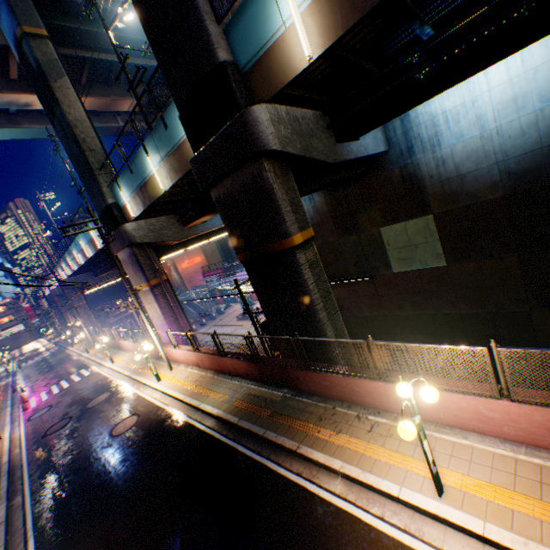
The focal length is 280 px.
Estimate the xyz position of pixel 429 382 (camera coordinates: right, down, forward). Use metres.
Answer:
(3.64, 2.54, 6.48)

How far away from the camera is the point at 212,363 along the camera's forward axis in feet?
44.5

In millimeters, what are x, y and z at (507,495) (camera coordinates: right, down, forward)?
(4035, 3826, 4773)

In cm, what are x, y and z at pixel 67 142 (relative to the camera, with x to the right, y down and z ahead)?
(-1410, -902, 1869)

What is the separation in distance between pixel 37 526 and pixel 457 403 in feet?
42.2

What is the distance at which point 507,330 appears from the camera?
48.4 feet

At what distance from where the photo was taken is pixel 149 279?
63.9 feet

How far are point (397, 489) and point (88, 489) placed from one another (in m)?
10.1

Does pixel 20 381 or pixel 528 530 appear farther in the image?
pixel 20 381

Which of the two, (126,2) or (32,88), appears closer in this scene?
(126,2)

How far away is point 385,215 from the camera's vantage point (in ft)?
54.0

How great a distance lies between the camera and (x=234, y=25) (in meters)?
8.32

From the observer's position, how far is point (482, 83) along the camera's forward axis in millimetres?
11703

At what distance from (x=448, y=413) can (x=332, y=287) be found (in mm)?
15177

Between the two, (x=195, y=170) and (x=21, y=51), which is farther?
(x=21, y=51)

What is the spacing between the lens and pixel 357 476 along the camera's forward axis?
240 inches

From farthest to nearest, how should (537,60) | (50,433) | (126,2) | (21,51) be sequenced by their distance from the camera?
1. (21,51)
2. (50,433)
3. (126,2)
4. (537,60)

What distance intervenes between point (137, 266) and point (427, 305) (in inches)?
767

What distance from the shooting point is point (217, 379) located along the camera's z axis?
508 inches

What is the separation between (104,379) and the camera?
65.9ft

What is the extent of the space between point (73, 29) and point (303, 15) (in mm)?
21988

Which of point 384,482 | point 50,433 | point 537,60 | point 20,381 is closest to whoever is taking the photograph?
point 384,482

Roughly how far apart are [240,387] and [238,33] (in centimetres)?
1244
